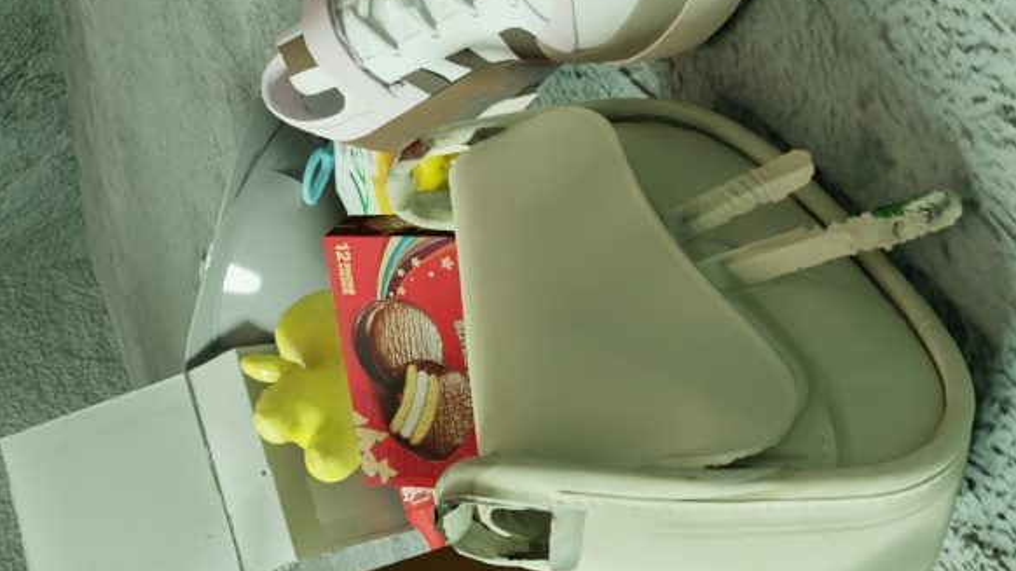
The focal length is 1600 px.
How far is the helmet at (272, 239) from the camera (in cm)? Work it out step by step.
Endpoints: (271, 115), (188, 367)
Real size ≈ 21.0 cm
Size in the image = √((271 − 188)² + (367 − 115)²) = 265 px
Distance = focal length × real size ÷ size in the image = 1600 × 21.0 ÷ 265 = 126.8 cm
